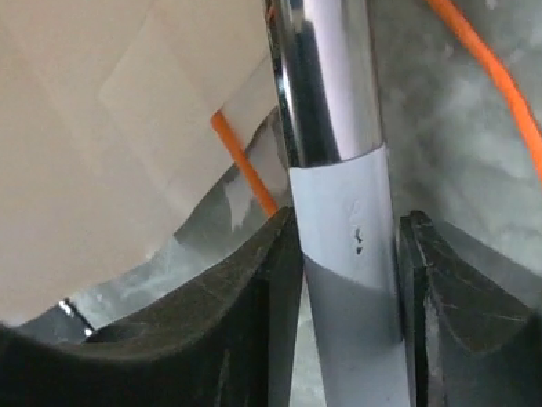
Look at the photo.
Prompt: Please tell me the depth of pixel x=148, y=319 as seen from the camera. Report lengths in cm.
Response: 8.9 cm

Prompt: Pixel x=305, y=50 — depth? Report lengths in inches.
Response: 4.5 in

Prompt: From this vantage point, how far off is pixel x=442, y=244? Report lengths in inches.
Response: 4.5 in

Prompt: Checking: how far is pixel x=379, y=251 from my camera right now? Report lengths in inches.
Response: 5.0 in

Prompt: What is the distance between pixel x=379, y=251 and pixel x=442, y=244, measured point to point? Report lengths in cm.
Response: 1.5 cm

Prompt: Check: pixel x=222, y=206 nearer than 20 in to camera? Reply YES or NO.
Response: YES

